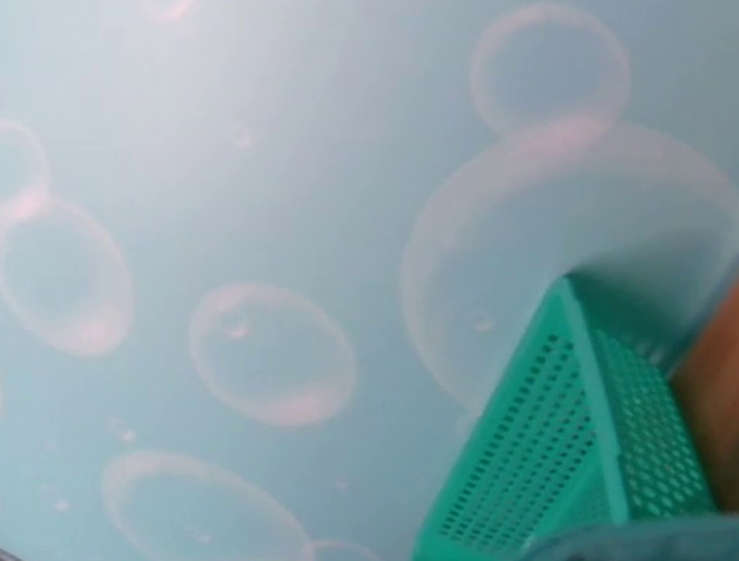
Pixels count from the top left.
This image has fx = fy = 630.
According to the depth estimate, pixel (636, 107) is 369mm from the camera.
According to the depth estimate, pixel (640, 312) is 441mm from the camera.
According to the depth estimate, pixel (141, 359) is 563mm from the camera.
